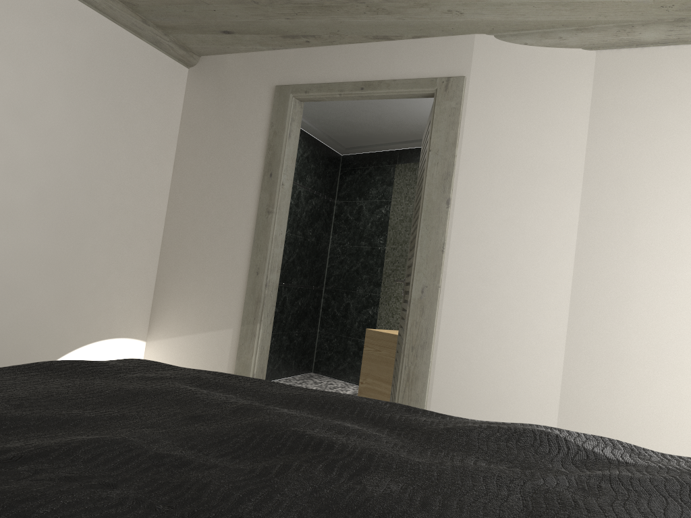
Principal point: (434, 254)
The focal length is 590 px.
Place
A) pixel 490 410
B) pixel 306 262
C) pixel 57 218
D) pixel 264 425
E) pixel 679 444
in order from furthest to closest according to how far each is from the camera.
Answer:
pixel 306 262 > pixel 57 218 > pixel 490 410 > pixel 679 444 > pixel 264 425

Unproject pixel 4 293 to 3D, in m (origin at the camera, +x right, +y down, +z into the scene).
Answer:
(-2.48, 0.23, 3.40)

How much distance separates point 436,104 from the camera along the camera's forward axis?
3718 mm

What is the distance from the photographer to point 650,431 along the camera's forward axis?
312cm

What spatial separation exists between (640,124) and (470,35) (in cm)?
119

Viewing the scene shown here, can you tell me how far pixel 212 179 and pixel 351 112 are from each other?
180 cm

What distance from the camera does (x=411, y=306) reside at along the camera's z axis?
3626 millimetres

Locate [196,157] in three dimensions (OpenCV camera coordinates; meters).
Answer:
(-1.83, -0.75, 4.55)

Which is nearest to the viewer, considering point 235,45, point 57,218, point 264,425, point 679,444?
point 264,425

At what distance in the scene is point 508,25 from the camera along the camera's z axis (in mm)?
3512

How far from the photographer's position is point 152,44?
4.29 m

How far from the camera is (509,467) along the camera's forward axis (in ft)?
4.29

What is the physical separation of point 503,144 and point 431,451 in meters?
2.53

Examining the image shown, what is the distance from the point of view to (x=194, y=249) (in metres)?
4.45

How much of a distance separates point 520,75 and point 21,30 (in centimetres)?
288

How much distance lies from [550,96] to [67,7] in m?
2.99

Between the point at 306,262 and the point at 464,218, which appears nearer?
the point at 464,218

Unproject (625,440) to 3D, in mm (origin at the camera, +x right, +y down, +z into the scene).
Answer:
(1027, 1002, 3170)

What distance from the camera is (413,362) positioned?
3.58 meters

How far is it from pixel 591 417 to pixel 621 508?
2.28 m

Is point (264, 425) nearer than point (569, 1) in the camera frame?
Yes

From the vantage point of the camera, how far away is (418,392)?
354 centimetres

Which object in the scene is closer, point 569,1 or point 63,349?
point 569,1
